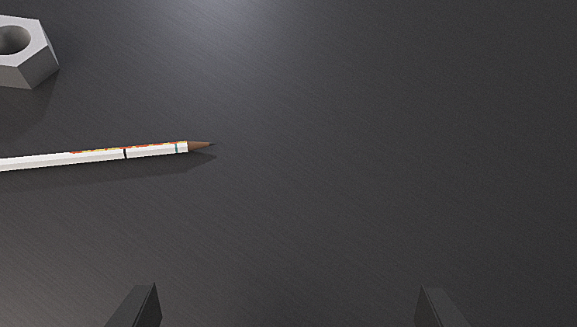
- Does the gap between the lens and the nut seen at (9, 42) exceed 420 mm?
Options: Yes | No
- No
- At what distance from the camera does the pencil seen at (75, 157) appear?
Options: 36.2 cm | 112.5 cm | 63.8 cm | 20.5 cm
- 20.5 cm
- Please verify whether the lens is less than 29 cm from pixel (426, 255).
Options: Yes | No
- Yes
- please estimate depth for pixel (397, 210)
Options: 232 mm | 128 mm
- 232 mm
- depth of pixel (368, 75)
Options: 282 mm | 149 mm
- 282 mm
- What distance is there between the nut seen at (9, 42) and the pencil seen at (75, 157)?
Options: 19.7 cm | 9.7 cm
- 9.7 cm
